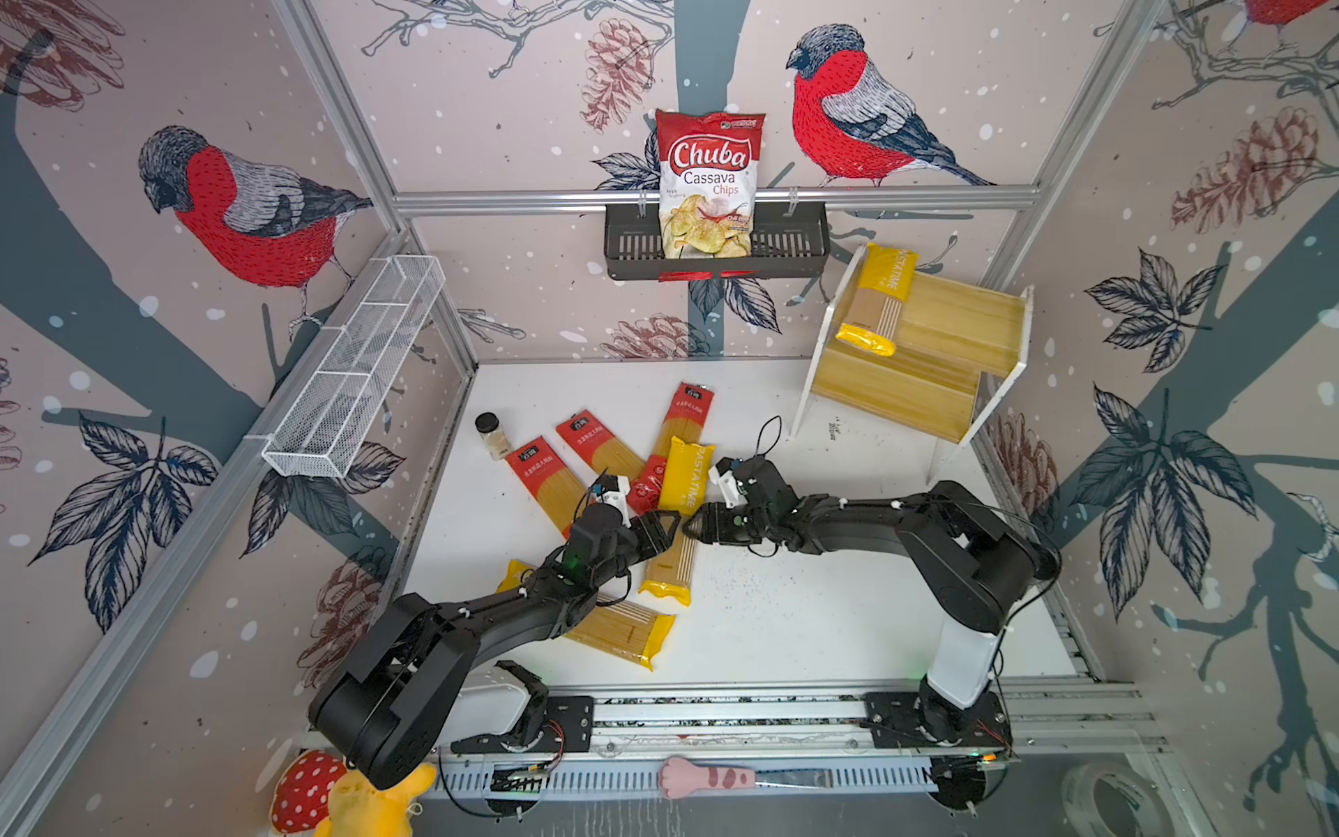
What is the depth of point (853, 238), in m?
1.048
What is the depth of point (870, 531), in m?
0.593
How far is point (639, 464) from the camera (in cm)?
102.5
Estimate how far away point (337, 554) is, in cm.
82.7
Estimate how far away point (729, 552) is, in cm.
91.8
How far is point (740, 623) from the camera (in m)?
0.845
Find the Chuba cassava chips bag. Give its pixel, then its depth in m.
(706, 197), 0.878 m
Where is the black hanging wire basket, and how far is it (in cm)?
(790, 240), 96.2 cm
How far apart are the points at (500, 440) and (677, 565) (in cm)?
43.5
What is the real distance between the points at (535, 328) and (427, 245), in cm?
28.6
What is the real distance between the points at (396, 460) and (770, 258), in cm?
85.9
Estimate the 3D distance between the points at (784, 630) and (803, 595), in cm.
6.8
